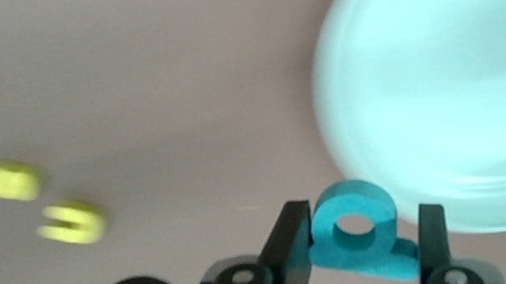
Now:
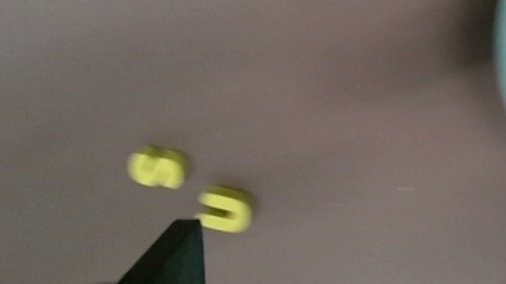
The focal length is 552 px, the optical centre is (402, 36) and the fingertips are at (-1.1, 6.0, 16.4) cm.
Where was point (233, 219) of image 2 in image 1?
[83, 231]
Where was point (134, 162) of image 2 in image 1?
out of view
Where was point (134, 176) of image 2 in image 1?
out of view
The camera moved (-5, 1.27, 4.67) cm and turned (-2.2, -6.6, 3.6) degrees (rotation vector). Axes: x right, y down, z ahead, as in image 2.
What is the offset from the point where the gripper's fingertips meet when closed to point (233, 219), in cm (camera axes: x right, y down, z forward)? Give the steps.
Same point in image 1: (83, 231)
Lens distortion: small
Without the rotation = (83, 231) rotated by (2.2, 6.6, -3.6) degrees = (177, 214)
Shift in x = 177 - 233 = -56 px
Pixels from centre = 177 - 402 = -225 px
Depth = (focal length × move right - pixels from centre × move ahead) / shift = (552 × (-5) - (-225) × 4.67) / (-56) = (-2760 - (-1050.75)) / (-56) = -1709.25 / (-56) = 30.5 cm
Right of the camera = (x - centre x) × depth / focal length = (233 - 402) × 30.5 / 552 = -9.3 cm
Down from the camera = (y - centre y) × depth / focal length = (219 - 36) × 30.5 / 552 = 10.1 cm
Offset = (right, down, depth) - fingertips = (-9.3, 10.1, 30.5) - (-1.1, 6.0, 16.4) = (-8.2, 4.1, 14.1) cm
Between the fingers? no
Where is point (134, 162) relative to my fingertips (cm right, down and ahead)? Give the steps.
Same point in image 1: out of view, so can't triangulate
Depth by eye ≈ 28.2 cm
Right of the camera = (x - centre x) × depth / focal length = (134 - 402) × 28.2 / 552 = -13.7 cm
Down from the camera = (y - centre y) × depth / focal length = (162 - 36) × 28.2 / 552 = 6.4 cm
Offset = (right, down, depth) - fingertips = (-13.7, 6.4, 28.2) - (-1.1, 6.0, 16.4) = (-12.6, 0.4, 11.8) cm
Between the fingers? no
